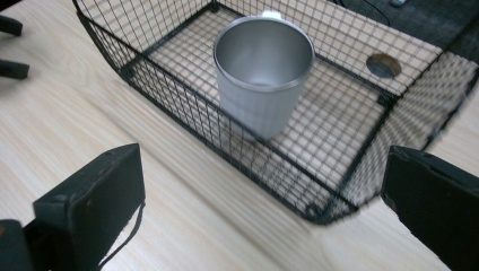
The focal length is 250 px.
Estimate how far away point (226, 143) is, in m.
0.289
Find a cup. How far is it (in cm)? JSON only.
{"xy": [263, 50], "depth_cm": 26.4}
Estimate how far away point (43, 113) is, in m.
0.314
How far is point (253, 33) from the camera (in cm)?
25.1
